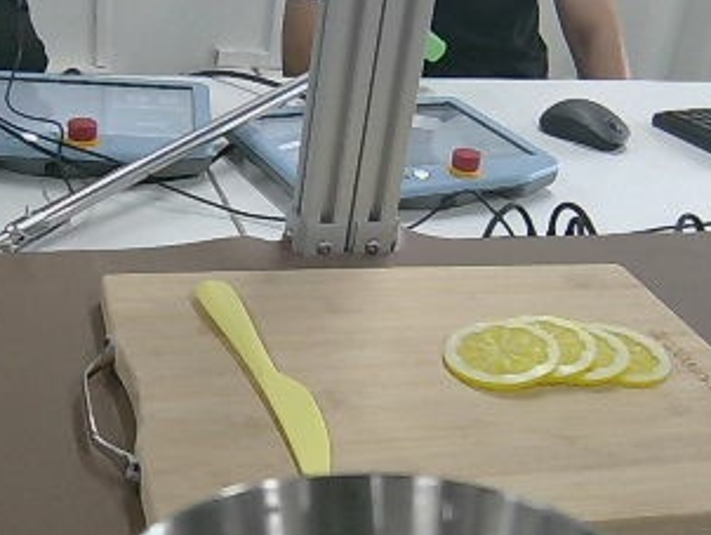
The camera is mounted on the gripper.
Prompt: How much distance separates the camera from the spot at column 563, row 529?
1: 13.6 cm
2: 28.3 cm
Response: 1: 13.6 cm

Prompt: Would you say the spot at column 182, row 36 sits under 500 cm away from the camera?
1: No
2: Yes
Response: 2: Yes

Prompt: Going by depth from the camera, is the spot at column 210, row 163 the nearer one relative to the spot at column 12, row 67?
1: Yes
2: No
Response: 1: Yes

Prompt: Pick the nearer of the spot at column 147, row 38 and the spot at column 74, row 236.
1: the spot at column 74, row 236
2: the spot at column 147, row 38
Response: 1: the spot at column 74, row 236

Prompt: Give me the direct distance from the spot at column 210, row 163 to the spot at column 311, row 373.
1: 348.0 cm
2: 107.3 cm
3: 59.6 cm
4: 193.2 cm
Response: 3: 59.6 cm

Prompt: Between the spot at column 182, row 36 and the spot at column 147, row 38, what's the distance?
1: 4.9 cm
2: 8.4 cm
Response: 2: 8.4 cm

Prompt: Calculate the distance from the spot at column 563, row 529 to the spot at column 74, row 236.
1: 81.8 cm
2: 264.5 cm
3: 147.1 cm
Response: 1: 81.8 cm

